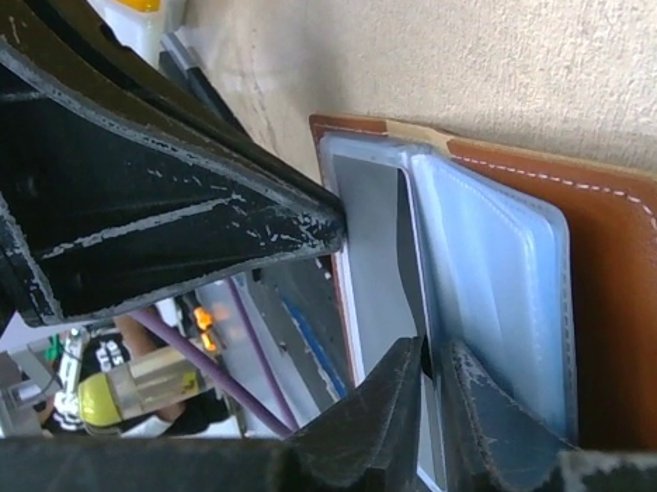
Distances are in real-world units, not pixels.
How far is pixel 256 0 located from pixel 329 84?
0.068 m

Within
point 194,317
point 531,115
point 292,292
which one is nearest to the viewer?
point 531,115

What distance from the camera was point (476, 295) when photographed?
118 mm

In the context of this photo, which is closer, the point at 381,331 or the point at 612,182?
the point at 612,182

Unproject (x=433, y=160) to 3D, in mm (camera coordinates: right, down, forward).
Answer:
(22, -18, 124)

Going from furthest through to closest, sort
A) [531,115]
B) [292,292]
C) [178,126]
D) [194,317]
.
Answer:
1. [194,317]
2. [292,292]
3. [178,126]
4. [531,115]

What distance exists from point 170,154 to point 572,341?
0.378 ft

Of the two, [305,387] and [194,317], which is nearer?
[305,387]

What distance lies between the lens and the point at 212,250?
184mm

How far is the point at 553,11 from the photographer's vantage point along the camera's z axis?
91 mm

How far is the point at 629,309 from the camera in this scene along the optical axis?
85mm

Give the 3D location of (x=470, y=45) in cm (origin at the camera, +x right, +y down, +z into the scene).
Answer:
(2.8, -3.9, 11.6)

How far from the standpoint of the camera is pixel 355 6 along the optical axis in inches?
6.25

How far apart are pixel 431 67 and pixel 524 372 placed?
69 mm

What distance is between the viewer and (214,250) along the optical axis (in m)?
0.184

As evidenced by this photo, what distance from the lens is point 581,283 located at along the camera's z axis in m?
0.094

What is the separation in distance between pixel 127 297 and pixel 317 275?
10.1cm

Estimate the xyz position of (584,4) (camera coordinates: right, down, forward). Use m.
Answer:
(0.038, -0.036, 0.085)

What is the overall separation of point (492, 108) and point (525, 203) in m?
0.028

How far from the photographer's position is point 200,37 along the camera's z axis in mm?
362

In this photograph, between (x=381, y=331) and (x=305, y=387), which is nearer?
(x=381, y=331)

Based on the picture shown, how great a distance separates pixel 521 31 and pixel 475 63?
16 millimetres

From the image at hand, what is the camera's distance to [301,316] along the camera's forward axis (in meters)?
0.318
